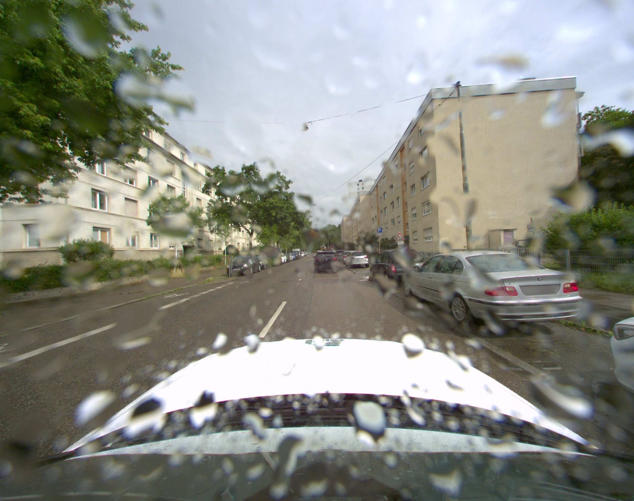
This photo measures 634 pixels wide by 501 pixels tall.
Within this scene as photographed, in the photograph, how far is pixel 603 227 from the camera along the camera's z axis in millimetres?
8448

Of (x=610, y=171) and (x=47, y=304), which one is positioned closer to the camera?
(x=47, y=304)

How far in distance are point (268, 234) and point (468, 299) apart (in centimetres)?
4116

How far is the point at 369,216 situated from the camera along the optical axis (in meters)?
59.3

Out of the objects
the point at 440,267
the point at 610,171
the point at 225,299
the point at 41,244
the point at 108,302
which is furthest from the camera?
the point at 610,171

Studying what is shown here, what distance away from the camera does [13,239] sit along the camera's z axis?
16.4 meters

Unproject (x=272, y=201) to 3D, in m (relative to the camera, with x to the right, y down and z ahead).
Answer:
(-5.63, -5.44, 27.26)

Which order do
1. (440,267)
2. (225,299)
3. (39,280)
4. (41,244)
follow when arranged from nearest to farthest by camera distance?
(440,267)
(225,299)
(39,280)
(41,244)

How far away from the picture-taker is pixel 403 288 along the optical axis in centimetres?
760

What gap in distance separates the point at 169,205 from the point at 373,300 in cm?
1541

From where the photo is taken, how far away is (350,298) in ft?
24.6

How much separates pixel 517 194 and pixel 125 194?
36007 mm

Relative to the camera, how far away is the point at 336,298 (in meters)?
7.67

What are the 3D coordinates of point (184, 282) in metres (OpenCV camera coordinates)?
(-7.73, 1.88, 13.39)

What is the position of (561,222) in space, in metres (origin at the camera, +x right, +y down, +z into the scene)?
(9.69, -1.04, 9.56)

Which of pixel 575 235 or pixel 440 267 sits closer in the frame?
pixel 440 267

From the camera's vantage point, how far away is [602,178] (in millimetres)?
19280

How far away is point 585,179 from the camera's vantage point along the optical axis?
806 inches

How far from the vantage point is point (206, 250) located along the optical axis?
37.6m

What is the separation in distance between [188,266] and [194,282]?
7134 millimetres

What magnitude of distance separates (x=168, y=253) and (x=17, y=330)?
84.3 feet

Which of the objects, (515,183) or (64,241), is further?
(515,183)

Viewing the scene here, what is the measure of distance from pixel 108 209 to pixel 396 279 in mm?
24332
